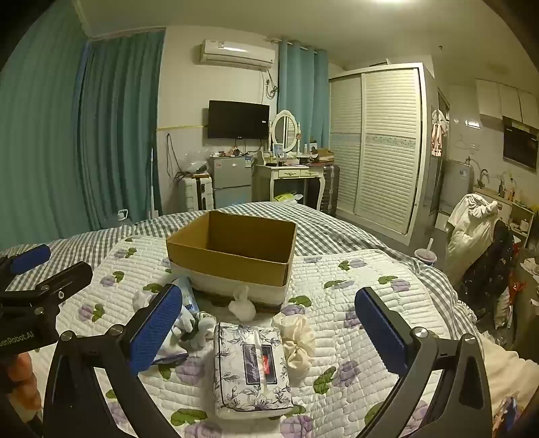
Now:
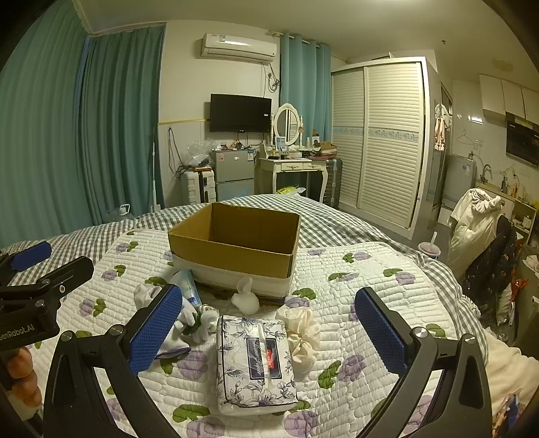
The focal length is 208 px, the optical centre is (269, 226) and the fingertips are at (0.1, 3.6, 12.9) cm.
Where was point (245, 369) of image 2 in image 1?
[241, 375]
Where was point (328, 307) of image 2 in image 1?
[323, 314]
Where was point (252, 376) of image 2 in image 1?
[248, 381]
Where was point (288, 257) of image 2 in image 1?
[283, 266]
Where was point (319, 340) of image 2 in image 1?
[314, 346]
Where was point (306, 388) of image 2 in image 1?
[301, 393]
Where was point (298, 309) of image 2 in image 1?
[293, 316]
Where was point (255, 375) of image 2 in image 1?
[251, 381]
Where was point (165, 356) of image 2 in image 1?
[163, 362]
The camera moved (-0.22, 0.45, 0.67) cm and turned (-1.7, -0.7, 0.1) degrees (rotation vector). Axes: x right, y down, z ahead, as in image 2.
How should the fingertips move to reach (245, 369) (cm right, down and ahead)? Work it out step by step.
Match in image 1: (241, 375)
Lens distortion: too large to triangulate
Estimated depth: about 17.5 cm
Right of the camera: about -2.4 cm
Down from the camera: about 14.7 cm
From the fingertips = (right, down, depth) - fingertips = (-2.4, 14.7, 17.5) - (0.1, 3.6, 12.9) = (-2.5, 11.1, 4.6) cm
Between the fingers? no
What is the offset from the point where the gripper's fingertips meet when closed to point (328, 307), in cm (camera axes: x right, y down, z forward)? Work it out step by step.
Match in image 1: (323, 314)
Lens distortion: small
With the camera's turn undone = (323, 314) rotated by (1.7, 0.7, -0.1) degrees = (325, 307)
Shift in x = 325 - 328 = -3 px, too small to triangulate
Estimated depth: about 31.2 cm
Right of the camera: about 9.7 cm
Down from the camera: about 13.3 cm
From the fingertips = (right, down, depth) - fingertips = (9.7, 13.3, 31.2) - (0.1, 3.6, 12.9) = (9.6, 9.7, 18.3) cm
Between the fingers? no
